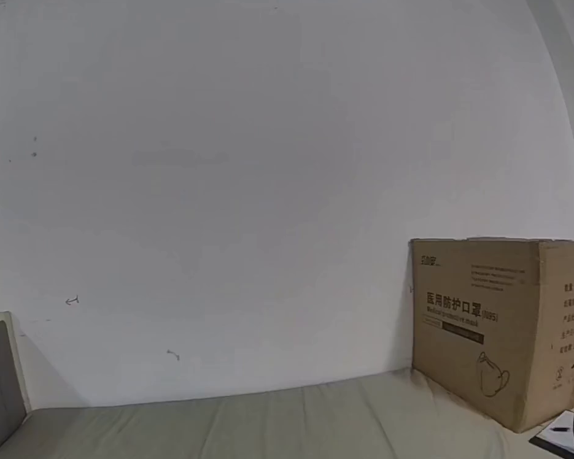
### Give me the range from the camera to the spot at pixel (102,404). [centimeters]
Approx. 98.8 centimeters

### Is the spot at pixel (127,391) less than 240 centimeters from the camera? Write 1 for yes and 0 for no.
1

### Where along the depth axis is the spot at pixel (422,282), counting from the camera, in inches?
Approx. 49.8 inches

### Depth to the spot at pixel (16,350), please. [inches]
Approx. 35.9 inches

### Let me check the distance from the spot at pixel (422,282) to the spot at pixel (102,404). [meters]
Approx. 1.255 meters

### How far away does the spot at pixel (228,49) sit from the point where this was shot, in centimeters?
Approx. 120.2 centimeters

